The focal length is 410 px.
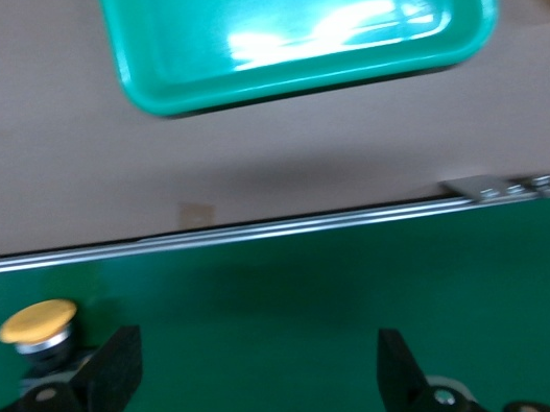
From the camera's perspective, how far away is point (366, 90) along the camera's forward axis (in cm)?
28.7

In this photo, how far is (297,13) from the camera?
27.8 centimetres

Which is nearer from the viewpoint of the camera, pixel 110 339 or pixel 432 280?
pixel 110 339

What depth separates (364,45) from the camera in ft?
0.912

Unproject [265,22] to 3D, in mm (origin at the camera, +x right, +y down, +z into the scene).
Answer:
(-7, -130, 281)

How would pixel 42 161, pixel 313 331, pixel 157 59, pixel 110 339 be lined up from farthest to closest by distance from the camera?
1. pixel 42 161
2. pixel 157 59
3. pixel 313 331
4. pixel 110 339

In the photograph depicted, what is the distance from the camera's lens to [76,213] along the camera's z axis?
33.2 centimetres

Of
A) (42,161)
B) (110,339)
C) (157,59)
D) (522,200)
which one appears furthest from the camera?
(42,161)

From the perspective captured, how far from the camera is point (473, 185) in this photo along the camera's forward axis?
27.4cm

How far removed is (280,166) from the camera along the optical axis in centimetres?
30.6

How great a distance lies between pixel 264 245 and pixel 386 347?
0.409ft

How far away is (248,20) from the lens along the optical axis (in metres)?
0.282

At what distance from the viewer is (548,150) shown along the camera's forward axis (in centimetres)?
28.4

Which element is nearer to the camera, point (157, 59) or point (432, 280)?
point (432, 280)

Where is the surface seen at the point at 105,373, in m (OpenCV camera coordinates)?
(-0.051, 0.051, 0.125)

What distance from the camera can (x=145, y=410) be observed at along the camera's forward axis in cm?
28.4

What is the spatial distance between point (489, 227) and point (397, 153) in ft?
0.292

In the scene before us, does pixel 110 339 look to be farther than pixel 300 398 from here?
No

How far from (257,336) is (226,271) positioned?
47mm

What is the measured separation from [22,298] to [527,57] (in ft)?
1.249

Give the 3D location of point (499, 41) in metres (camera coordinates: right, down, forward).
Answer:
(0.156, -0.115, 0.269)

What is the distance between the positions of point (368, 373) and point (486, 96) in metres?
0.208

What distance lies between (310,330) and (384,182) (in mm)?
122
